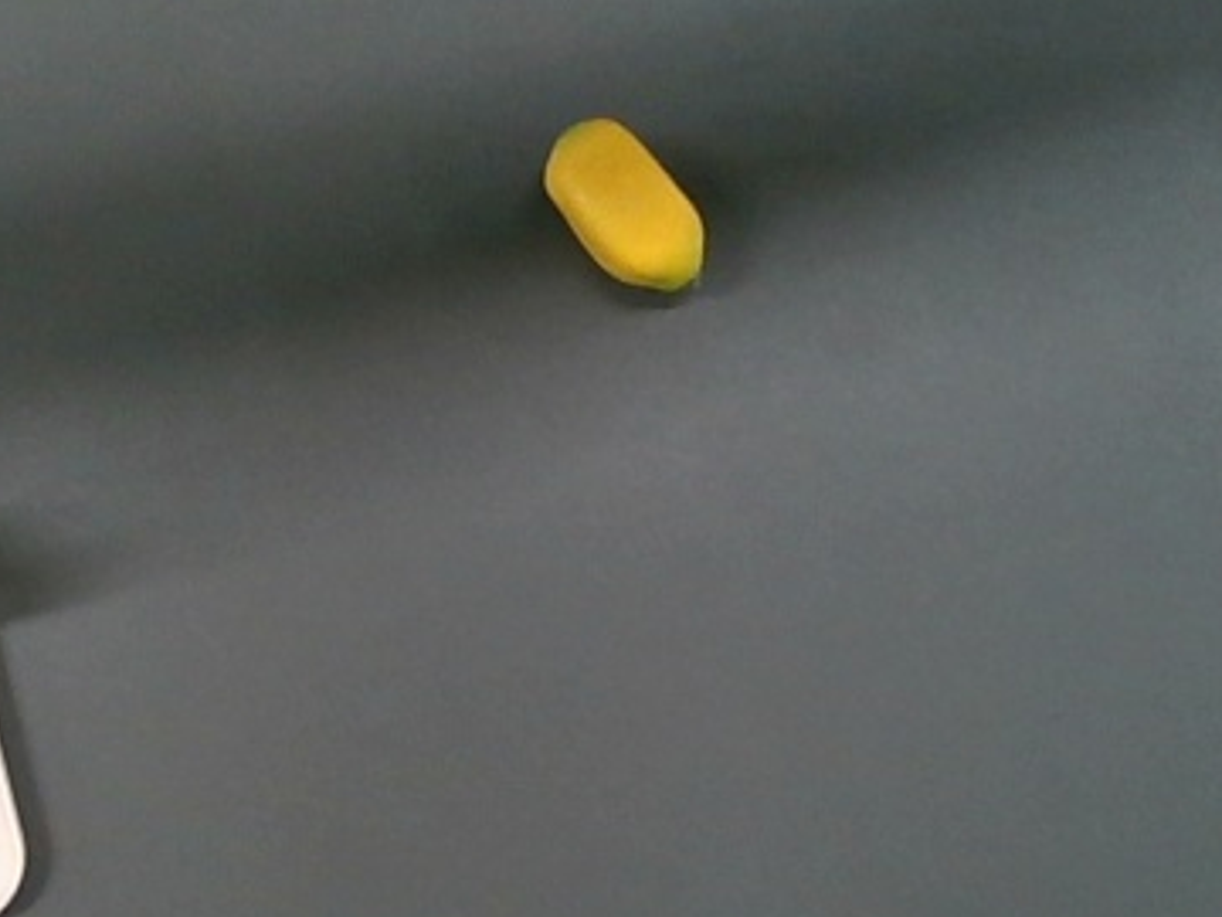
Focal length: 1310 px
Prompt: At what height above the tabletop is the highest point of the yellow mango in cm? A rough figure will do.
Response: 5

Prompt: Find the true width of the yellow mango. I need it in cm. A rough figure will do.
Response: 5

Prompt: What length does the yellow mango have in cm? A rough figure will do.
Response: 8

